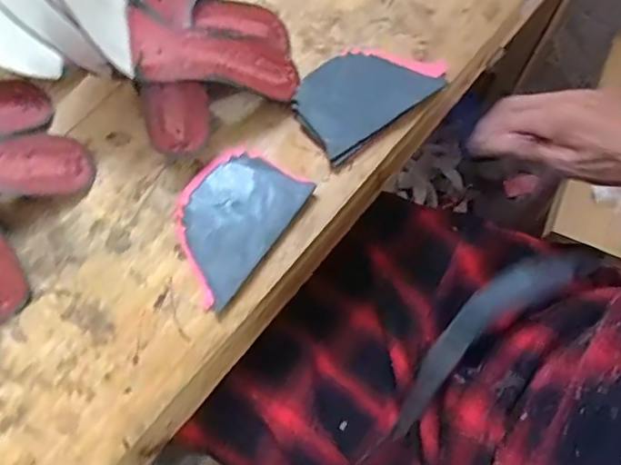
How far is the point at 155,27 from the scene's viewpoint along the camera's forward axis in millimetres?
438

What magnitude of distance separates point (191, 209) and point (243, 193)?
0.045 meters

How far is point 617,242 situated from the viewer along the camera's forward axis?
26.46 inches

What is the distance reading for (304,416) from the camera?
494mm

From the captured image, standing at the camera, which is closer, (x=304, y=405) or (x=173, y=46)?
(x=173, y=46)

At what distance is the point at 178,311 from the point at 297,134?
18.6 centimetres

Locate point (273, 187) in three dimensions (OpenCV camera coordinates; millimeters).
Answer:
(-32, -38, 470)

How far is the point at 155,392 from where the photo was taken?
0.421 m

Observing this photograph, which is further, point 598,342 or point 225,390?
point 225,390

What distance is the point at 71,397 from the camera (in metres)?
0.423

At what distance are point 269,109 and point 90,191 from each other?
0.177 metres

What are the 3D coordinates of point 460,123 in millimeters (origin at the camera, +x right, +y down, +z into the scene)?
(292, -212, 1080)

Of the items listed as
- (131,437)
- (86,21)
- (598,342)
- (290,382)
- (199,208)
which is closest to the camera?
(598,342)

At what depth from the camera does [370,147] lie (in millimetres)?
487

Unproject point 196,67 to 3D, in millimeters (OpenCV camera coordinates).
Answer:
(-92, -134, 449)

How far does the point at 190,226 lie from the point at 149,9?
17.6 centimetres

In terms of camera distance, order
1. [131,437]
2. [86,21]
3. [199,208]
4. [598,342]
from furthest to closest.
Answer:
[199,208] > [131,437] > [86,21] > [598,342]

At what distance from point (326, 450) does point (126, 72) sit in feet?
1.146

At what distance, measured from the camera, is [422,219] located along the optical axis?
25.26 inches

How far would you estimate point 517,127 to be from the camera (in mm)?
435

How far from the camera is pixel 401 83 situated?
0.498 meters

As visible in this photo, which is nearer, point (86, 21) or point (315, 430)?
point (86, 21)

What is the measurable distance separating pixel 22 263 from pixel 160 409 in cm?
17.0
